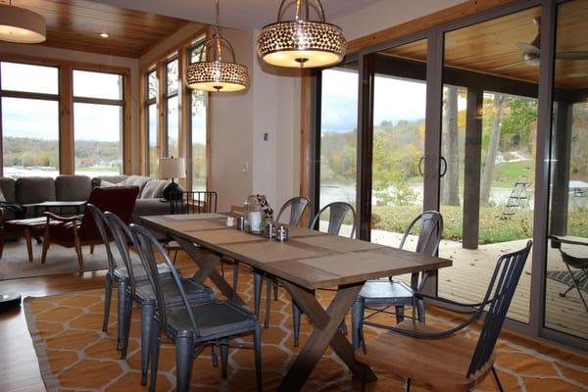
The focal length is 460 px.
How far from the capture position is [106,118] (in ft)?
31.3

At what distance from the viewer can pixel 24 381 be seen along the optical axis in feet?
8.02

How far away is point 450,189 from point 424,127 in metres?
0.57

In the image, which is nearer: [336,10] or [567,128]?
[567,128]

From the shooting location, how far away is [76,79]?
916 centimetres

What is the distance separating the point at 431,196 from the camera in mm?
3822

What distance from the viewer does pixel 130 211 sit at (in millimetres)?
5039

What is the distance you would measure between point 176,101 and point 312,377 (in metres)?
6.43

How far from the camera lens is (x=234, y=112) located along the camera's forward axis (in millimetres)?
5887

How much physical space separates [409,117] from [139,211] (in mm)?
3932

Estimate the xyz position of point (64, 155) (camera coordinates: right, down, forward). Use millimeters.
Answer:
(-4451, -788, 8977)

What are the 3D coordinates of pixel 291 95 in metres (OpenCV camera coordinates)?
(-0.03, -1.18, 5.43)

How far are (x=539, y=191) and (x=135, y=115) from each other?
8413 mm

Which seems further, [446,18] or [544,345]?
[446,18]

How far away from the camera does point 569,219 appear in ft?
9.66

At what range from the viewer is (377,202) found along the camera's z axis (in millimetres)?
4434

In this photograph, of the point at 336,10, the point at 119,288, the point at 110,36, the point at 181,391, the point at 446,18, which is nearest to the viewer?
the point at 181,391

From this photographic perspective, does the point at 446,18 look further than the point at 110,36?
No

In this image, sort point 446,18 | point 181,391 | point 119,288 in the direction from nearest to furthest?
point 181,391
point 119,288
point 446,18

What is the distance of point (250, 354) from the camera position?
111 inches

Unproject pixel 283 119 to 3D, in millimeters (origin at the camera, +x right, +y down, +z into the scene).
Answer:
(-123, -917, 5523)

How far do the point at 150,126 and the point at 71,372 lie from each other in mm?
7441

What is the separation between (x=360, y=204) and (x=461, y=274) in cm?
125
